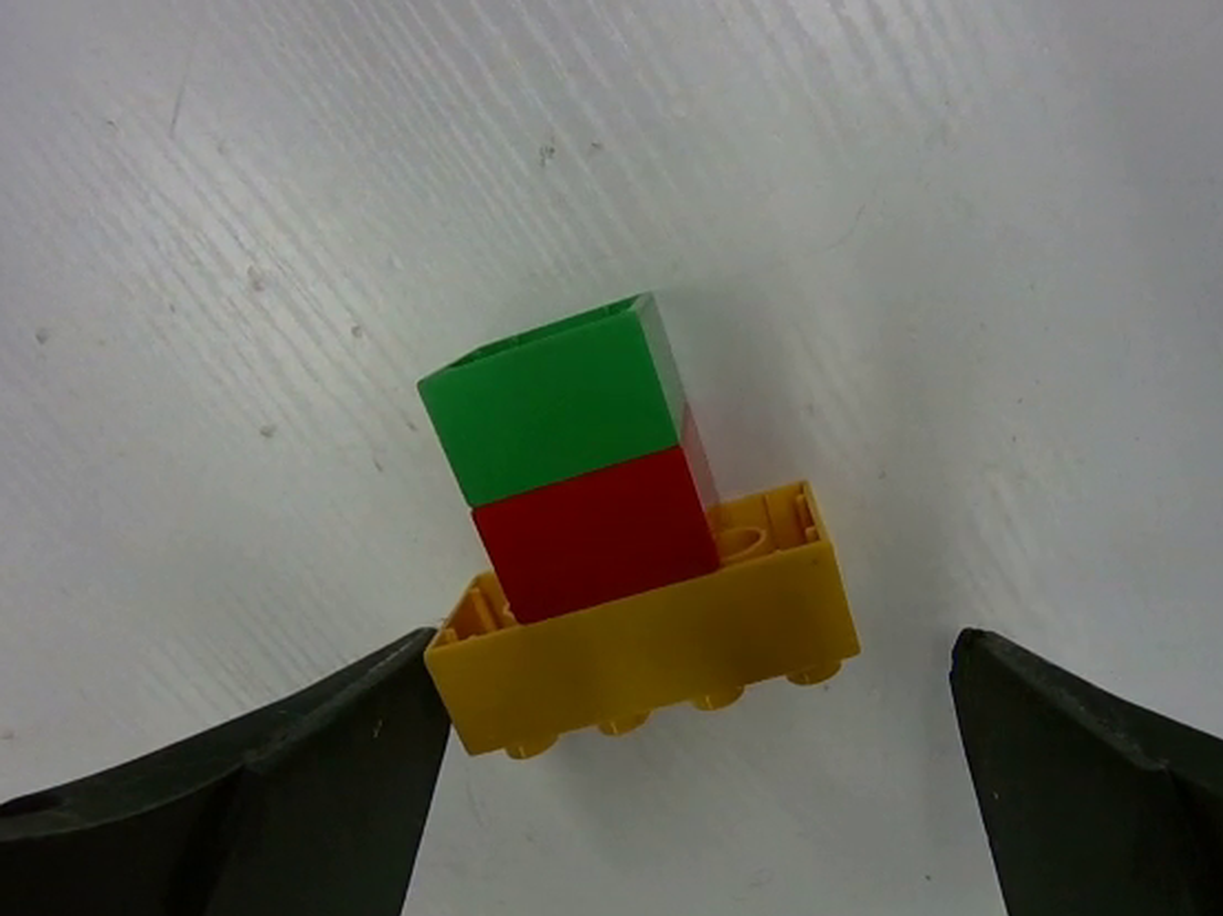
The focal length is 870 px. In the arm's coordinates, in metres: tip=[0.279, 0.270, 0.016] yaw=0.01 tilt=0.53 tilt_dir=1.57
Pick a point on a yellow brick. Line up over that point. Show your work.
Yellow brick: at (652, 645)
Where the gripper would land: (699, 647)
Offset right in the picture ≈ -0.006 m
Offset up in the picture ≈ 0.012 m
Picture right, in the arm's axes = (cos(yaw), sin(yaw)) = (cos(0.01), sin(0.01)) = (1.000, 0.010)
Picture up, in the arm's axes = (-sin(yaw), cos(yaw)) = (-0.010, 1.000)
Move = offset right * picture right + offset up * picture up = -0.006 * (1.000, 0.010) + 0.012 * (-0.010, 1.000) = (-0.006, 0.012) m
New position = tip + move = (0.279, 0.270) + (-0.006, 0.012) = (0.273, 0.282) m
Distance to move = sqrt((-0.006)^2 + 0.012^2) = 0.013 m
Lined up before moving (within 0.02 m)? 0.013 < 0.02, so yes
